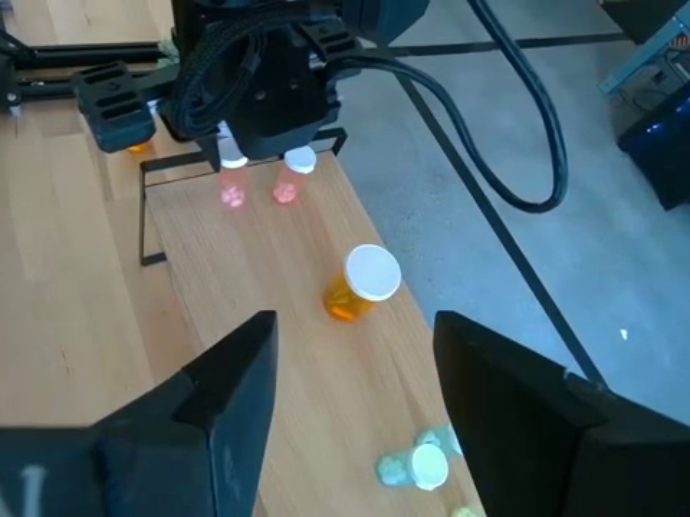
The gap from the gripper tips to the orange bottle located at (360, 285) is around 24 cm.
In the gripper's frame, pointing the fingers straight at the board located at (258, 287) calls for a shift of 5 cm to the left and 11 cm down.
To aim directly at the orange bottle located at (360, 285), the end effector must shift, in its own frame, down.
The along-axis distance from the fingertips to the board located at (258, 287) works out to 26 cm.
